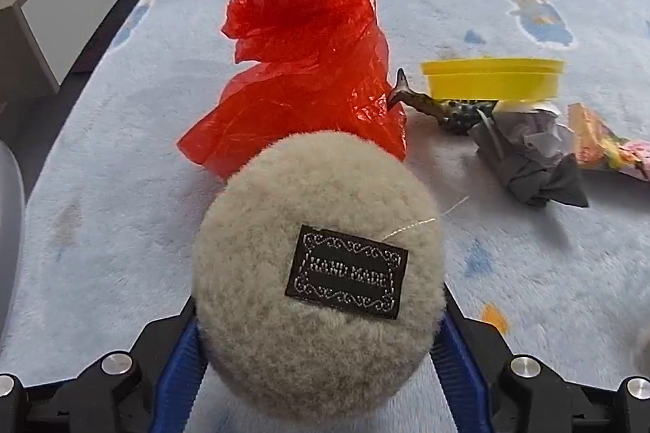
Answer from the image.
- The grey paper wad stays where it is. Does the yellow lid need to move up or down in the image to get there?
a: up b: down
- b: down
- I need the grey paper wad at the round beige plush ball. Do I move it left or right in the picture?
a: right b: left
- b: left
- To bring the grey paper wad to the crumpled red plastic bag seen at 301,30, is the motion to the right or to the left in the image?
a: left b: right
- a: left
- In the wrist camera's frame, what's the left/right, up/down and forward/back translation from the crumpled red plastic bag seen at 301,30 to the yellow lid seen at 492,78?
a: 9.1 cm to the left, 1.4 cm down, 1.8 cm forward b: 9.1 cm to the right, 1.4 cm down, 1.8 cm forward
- b: 9.1 cm to the right, 1.4 cm down, 1.8 cm forward
